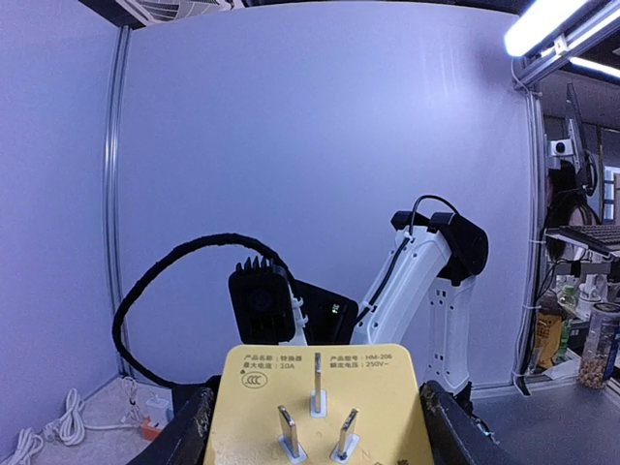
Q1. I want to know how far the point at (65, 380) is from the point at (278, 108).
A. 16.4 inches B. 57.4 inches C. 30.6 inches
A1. C.

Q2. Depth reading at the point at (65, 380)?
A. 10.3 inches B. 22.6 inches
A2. B.

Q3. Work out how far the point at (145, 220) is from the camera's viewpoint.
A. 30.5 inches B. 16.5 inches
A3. A.

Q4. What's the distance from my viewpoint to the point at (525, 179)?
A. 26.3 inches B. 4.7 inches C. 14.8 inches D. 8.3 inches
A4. A.

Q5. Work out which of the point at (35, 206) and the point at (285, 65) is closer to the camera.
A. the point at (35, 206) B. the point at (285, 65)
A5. A.

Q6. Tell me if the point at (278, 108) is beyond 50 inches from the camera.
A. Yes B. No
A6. B.

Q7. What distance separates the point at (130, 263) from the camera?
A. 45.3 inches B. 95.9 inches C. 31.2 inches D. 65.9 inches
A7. C.

